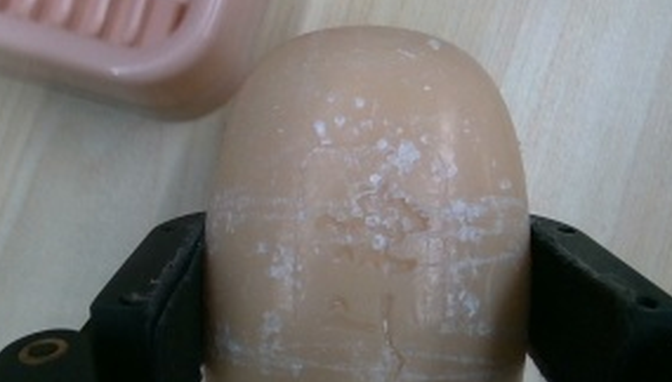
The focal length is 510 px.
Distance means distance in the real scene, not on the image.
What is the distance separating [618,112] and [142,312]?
0.136 metres

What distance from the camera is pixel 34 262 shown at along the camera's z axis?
13.4 cm

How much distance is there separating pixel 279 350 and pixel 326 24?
9.7cm

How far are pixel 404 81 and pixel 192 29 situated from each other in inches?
2.05

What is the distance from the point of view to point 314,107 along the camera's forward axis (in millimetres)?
79

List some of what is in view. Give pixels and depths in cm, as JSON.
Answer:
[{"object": "pink soap dish", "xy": [170, 76], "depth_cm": 10.9}, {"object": "soap bar", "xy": [366, 241], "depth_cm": 7.4}]

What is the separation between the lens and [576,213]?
0.469 feet

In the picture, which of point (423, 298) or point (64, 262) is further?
point (64, 262)

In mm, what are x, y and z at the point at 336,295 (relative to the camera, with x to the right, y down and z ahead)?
(0, 15, 74)

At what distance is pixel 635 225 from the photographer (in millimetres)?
144

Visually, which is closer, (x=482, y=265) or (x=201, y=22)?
(x=482, y=265)

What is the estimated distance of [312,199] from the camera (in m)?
0.076

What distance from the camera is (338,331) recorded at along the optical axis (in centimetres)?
7.3

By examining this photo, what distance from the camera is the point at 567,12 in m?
0.146

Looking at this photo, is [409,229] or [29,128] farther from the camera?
[29,128]

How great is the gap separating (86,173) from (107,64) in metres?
0.041

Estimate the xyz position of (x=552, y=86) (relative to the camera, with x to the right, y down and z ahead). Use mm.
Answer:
(60, -29, 145)

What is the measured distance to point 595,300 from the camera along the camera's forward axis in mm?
74
